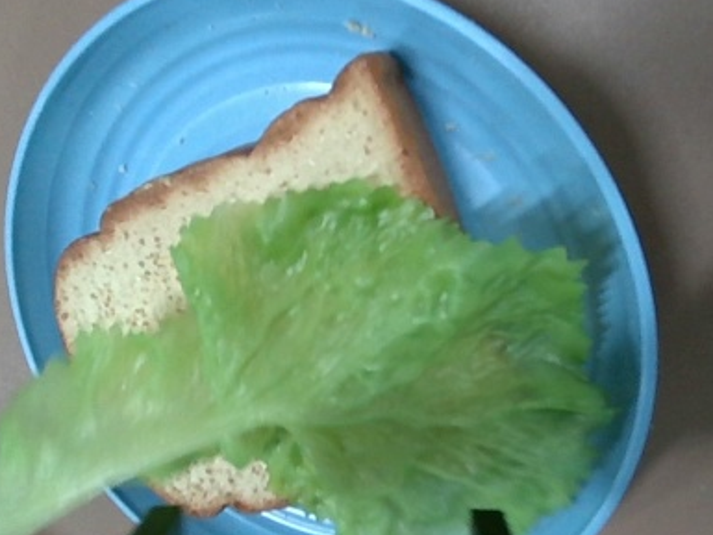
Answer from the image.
Measured from the camera, pixel column 210, row 387 is 167 mm away.
Measured from the camera, pixel column 358, row 124 is 180 mm away.
Measured from the camera, pixel column 373, row 406 is 165 mm away.
Measured from the camera, pixel column 178, row 158 is 225 mm away.
Measured from the camera, pixel column 310, row 232 is 180 mm away.
